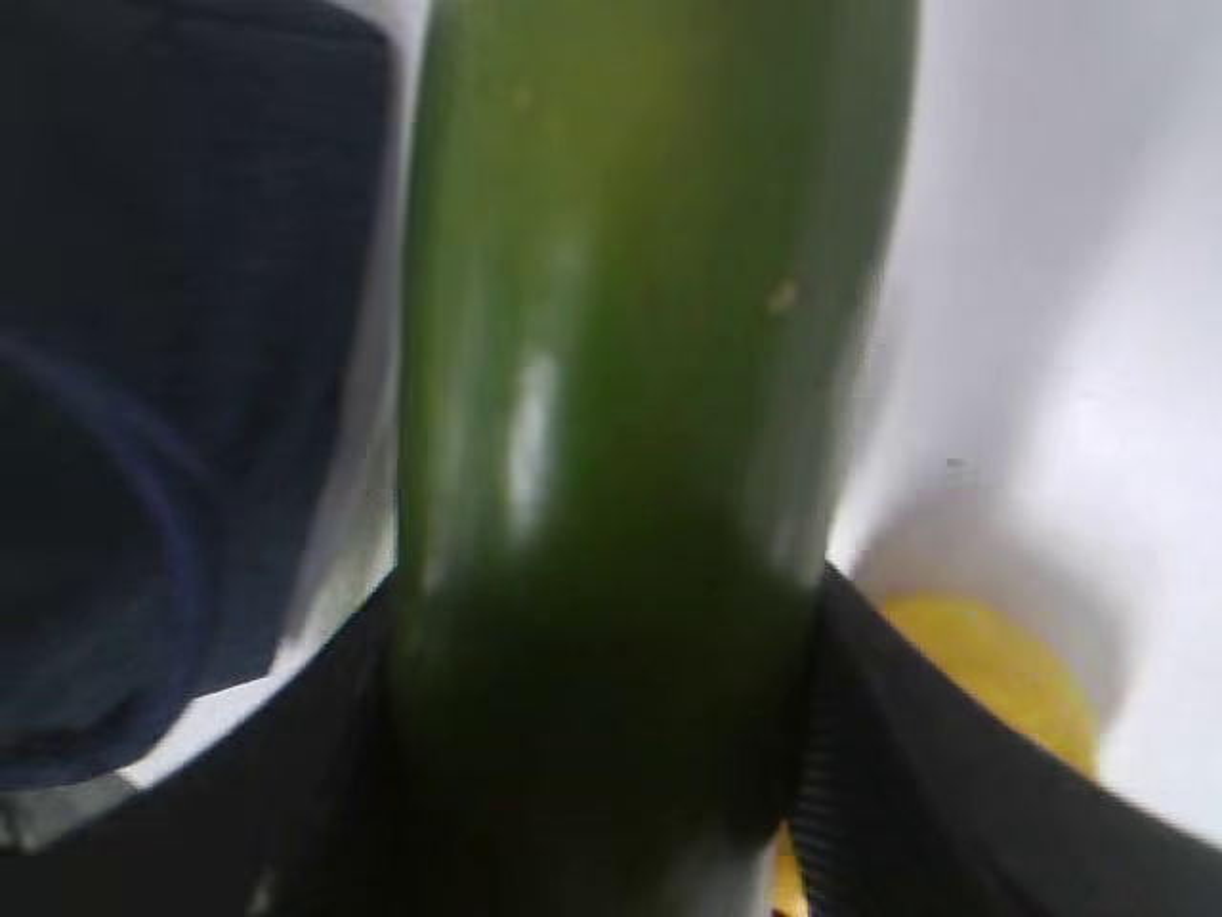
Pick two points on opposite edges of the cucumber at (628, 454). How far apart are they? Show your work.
Real size ≈ 3.7 cm
Endpoints: (402, 435), (828, 472)
Size in the image = √((828 − 402)² + (472 − 435)²) = 428 px
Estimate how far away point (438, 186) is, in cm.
7.2
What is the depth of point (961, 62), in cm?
21.6
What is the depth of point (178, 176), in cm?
22.2
